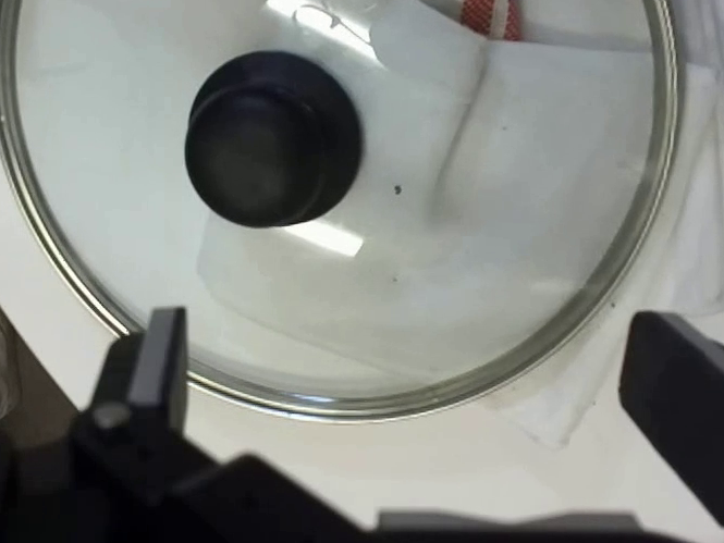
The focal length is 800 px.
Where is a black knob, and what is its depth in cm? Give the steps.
Pixel: (273, 145)
Edge pixels: (186, 139), (362, 139)
Size in the image = 362 - 186 = 176 px
True size ~ 5.6 cm
Depth = focal length * true size / size in the image = 800 * 5.6 / 176 = 25.5 cm
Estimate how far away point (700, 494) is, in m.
0.136
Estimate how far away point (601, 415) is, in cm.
31.8
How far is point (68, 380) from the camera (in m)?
0.394
